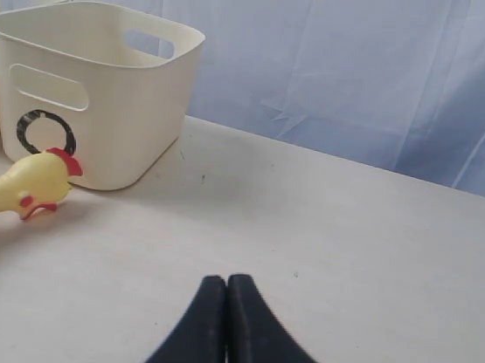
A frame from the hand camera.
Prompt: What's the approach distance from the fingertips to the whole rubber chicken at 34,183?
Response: Roughly 0.257 meters

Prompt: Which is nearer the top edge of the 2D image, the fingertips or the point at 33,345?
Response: The fingertips

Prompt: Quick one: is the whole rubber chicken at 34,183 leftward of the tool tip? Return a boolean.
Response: True

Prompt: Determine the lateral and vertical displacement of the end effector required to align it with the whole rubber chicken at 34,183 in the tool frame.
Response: 0.165 meters to the left, then 0.054 meters down

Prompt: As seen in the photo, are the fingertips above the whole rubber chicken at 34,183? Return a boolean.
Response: False

